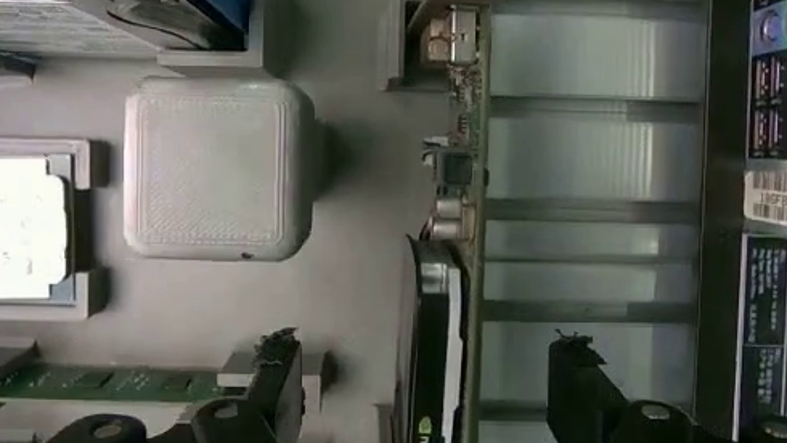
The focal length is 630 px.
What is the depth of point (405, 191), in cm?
24.0
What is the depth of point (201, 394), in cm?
21.6
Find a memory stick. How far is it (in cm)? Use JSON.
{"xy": [89, 381], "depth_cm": 22.4}
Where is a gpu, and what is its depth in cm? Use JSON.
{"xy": [444, 318], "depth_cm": 16.5}
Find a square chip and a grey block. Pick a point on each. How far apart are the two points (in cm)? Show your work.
Square chip: pixel (8, 228), depth ≈ 22.0 cm
Grey block: pixel (217, 164), depth ≈ 9.8 cm
Gap in the image plane ≈ 11.0 cm
Depth gap = 22.0 - 9.8 = 12.2 cm
Straight-line distance = √(gap in the image plane² + depth gap²) = √(11.0² + 12.2²) = 16.4 cm
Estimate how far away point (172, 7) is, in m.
0.153
